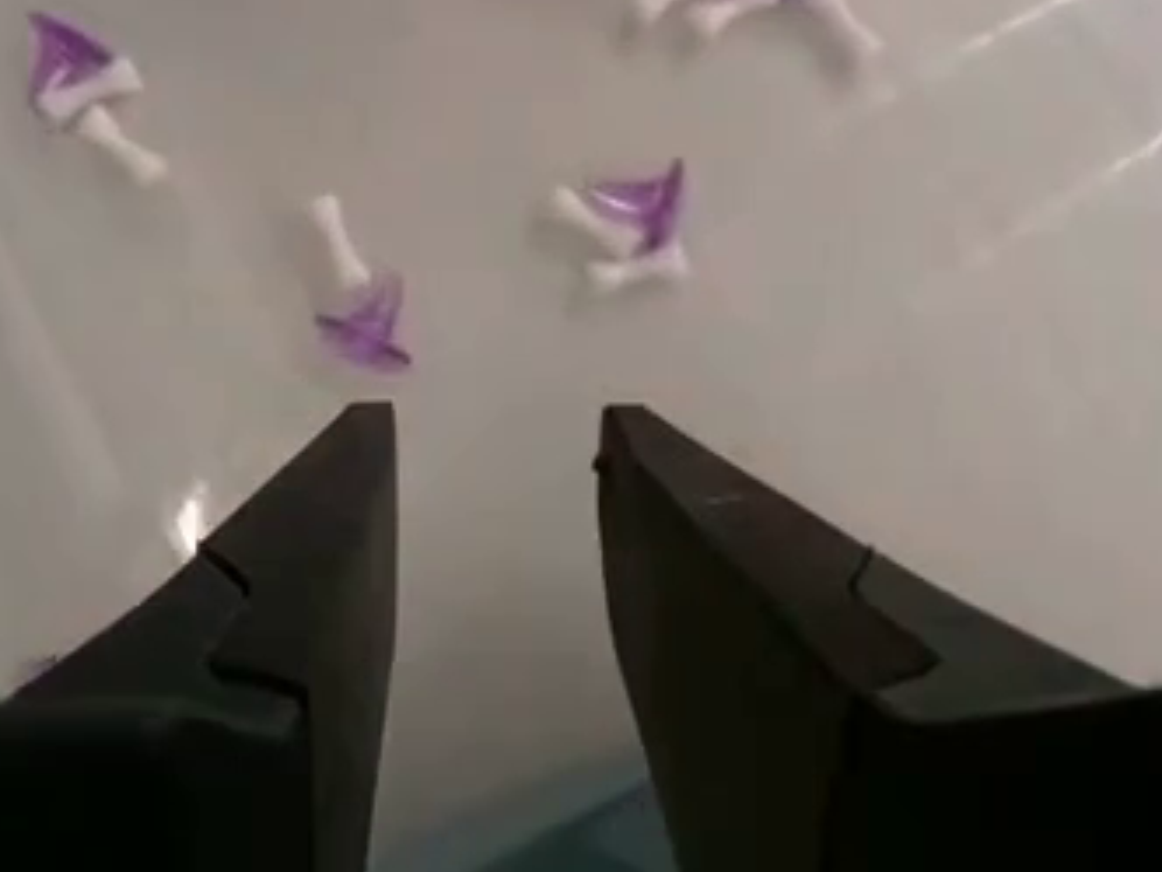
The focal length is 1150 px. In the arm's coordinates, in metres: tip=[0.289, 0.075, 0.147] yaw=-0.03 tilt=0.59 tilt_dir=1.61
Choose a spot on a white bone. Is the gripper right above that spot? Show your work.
White bone: pixel (355, 271)
Spot straight below the gripper: (490, 515)
Error right in the image ~ -0.033 m
Error up in the image ~ 0.057 m
Image right, in the arm's axes = (cos(yaw), sin(yaw)) = (cos(-0.03), sin(-0.03)) = (1.000, -0.030)
Image up, in the arm's axes = (-sin(yaw), cos(yaw)) = (0.030, 1.000)
Move = error right * image right + error up * image up = -0.033 * (1.000, -0.030) + 0.057 * (0.030, 1.000) = (-0.031, 0.058) m
Target = tip + move = (0.289, 0.075) + (-0.031, 0.058) = (0.258, 0.133) m
Length of the move = sqrt((-0.031)**2 + 0.058**2) = 0.066 m
Lined up (within 0.02 m)? 0.066 >= 0.02, so no
